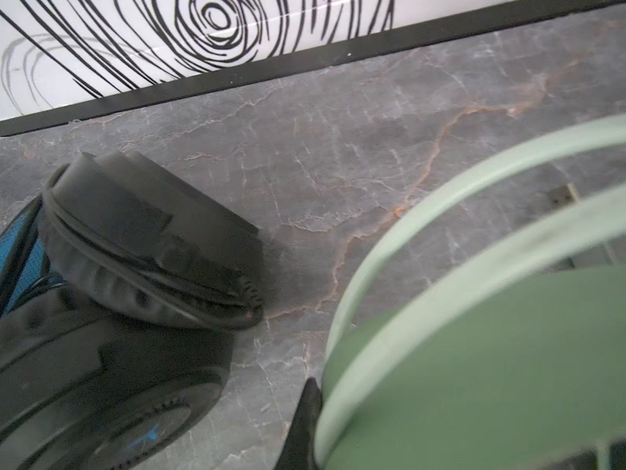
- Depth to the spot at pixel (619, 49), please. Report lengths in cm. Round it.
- about 16 cm
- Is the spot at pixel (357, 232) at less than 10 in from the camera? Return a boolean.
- true
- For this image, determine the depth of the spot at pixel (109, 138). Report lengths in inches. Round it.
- about 10 in
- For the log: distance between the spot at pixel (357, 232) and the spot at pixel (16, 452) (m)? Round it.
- about 0.17 m
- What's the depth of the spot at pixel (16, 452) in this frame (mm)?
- about 93 mm
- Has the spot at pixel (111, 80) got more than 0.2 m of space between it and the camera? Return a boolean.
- true
